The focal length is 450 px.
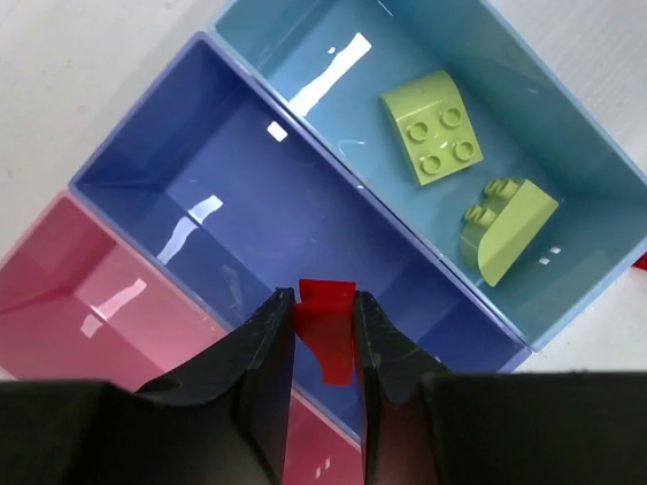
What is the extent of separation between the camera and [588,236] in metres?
0.19

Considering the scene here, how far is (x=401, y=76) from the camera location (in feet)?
0.72

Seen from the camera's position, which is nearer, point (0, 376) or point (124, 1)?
point (124, 1)

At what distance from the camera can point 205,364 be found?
86 millimetres

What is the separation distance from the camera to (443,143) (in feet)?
0.67

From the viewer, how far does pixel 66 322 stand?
22.0cm

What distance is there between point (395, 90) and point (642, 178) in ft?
0.36

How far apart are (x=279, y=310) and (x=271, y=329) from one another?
0.61 inches

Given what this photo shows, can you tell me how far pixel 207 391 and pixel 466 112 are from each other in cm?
17.6

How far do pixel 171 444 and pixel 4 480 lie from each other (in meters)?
0.02

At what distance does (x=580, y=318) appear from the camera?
0.780 ft

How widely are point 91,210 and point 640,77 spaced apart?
25.8 cm

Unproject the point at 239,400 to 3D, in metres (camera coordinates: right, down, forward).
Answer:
(-0.013, 0.025, 0.071)

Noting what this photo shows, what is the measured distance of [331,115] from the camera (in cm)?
22.3

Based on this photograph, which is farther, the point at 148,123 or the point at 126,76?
the point at 126,76

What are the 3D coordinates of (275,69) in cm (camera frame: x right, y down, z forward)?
(-2.3, -8.3, 21.9)

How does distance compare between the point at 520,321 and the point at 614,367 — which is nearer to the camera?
the point at 520,321

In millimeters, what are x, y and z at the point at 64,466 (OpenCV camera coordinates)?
(-19, 16, 33)

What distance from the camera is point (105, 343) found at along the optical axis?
0.23 metres

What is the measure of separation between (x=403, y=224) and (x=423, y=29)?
0.10 m

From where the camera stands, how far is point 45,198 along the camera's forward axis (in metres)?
0.24

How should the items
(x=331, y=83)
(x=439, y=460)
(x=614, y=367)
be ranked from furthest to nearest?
(x=614, y=367)
(x=331, y=83)
(x=439, y=460)

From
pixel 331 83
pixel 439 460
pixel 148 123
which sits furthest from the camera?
pixel 331 83
